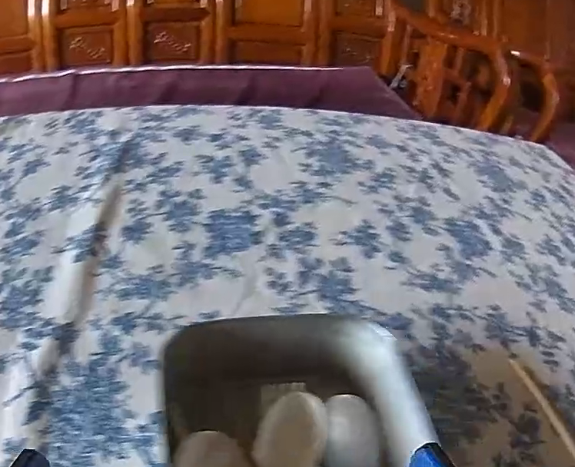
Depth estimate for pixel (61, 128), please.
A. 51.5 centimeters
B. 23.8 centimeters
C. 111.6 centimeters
A. 51.5 centimeters
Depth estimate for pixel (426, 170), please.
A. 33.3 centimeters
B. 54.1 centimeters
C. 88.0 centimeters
B. 54.1 centimeters
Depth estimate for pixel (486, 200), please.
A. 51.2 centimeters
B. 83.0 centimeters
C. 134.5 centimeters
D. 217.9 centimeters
A. 51.2 centimeters
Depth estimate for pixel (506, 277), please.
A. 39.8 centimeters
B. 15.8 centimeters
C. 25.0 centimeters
A. 39.8 centimeters
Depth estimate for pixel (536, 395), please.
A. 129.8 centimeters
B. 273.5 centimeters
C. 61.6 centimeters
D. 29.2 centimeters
D. 29.2 centimeters
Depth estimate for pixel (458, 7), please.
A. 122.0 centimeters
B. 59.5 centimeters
A. 122.0 centimeters
